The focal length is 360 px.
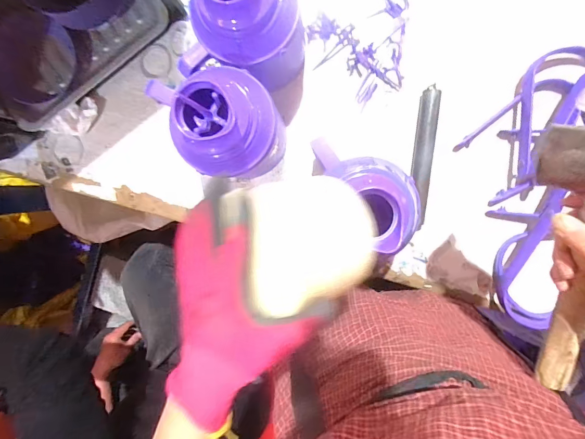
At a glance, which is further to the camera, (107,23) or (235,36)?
(107,23)

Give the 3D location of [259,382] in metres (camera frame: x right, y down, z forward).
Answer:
(-0.080, 0.399, 0.869)

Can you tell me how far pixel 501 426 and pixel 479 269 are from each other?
17.03 inches

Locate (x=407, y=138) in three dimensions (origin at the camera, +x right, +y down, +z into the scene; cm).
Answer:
(20.4, -14.4, 62.9)

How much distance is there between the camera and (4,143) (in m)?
0.625

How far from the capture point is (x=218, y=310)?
26.6 centimetres

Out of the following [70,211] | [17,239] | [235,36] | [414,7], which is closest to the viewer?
[235,36]

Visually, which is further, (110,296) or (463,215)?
(110,296)

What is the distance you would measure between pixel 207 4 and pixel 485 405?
0.497 metres

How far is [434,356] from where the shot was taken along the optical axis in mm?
396

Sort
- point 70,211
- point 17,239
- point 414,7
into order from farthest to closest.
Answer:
point 17,239
point 70,211
point 414,7

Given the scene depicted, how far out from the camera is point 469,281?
0.641 metres

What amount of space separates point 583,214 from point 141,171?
0.665 metres

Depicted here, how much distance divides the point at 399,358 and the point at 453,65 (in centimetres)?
49.6

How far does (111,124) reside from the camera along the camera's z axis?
2.184 feet

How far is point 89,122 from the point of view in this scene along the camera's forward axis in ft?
2.142

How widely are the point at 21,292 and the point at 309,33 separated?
1.219m

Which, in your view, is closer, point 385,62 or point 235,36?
point 235,36

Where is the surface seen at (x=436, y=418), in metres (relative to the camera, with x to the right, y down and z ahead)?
(0.105, 0.145, 0.259)

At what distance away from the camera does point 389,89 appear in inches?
24.31

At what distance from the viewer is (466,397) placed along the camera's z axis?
294 millimetres

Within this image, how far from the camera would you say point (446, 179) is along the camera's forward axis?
63.0cm

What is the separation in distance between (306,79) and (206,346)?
1.663 feet
